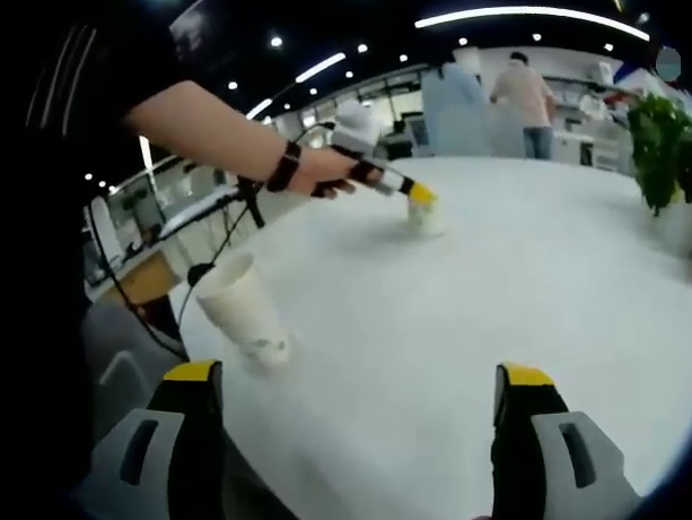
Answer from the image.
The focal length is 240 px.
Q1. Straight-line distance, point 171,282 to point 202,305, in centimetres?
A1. 202.6 centimetres

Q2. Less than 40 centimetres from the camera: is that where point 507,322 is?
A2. Yes

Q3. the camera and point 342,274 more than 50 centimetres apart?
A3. No

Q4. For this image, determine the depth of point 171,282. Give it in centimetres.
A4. 166.3 centimetres

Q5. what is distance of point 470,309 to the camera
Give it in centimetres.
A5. 23.3 centimetres

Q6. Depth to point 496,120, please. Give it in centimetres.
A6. 80.3 centimetres

